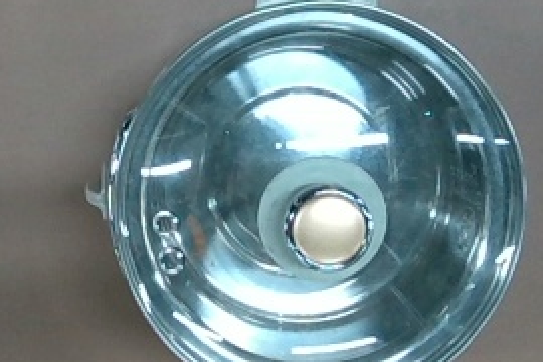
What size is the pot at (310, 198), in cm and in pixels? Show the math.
True span ≈ 24.9 cm
Edge pixels: (173, 350), (463, 60)
Span in pixels = √((463 − 173)² + (350 − 60)²) = 410 px
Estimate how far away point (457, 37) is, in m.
0.58
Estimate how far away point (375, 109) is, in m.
0.56
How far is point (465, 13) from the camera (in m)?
0.58
